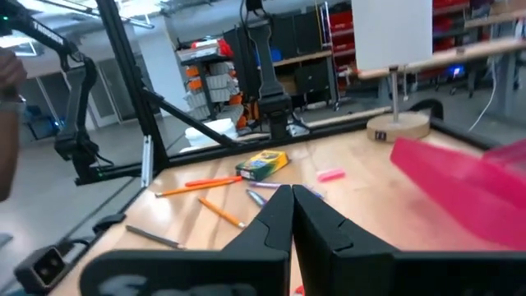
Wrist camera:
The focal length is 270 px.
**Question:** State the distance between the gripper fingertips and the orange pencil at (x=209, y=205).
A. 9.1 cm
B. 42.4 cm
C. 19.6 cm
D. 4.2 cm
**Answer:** B

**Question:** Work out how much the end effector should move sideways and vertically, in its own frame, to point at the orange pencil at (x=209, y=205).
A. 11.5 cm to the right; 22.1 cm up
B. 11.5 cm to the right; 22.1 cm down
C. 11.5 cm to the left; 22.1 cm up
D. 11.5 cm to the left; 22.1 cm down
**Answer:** D

